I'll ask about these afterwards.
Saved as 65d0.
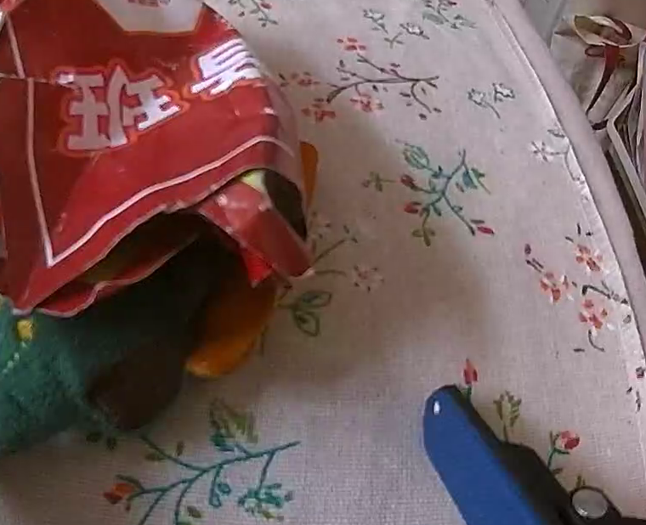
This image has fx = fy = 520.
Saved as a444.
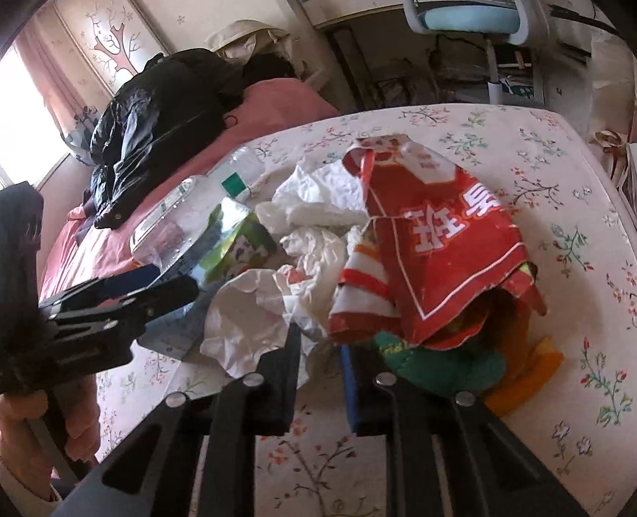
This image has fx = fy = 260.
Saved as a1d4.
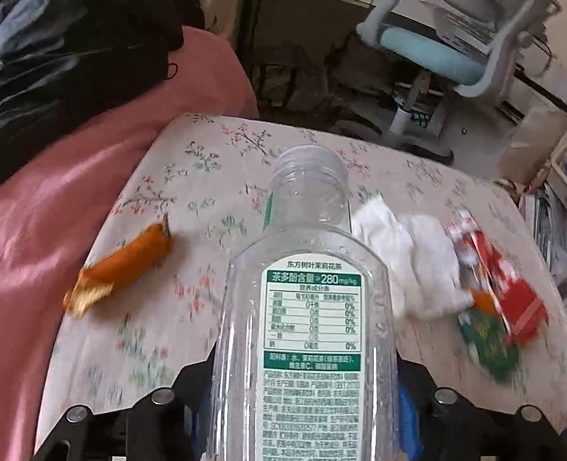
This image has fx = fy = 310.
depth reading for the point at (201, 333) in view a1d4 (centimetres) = 18.0
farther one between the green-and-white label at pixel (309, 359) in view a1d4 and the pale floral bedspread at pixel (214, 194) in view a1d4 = pale floral bedspread
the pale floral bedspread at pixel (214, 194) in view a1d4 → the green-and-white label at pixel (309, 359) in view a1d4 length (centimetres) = 20.8
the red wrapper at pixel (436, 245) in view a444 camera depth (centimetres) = 10.6
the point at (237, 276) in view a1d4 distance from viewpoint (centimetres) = 9.9
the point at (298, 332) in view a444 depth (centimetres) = 10.7
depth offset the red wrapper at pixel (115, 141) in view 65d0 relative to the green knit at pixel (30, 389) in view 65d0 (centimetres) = 2.7
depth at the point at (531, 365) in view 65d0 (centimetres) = 13.0
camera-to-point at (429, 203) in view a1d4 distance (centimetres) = 32.1
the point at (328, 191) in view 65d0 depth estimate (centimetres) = 15.1
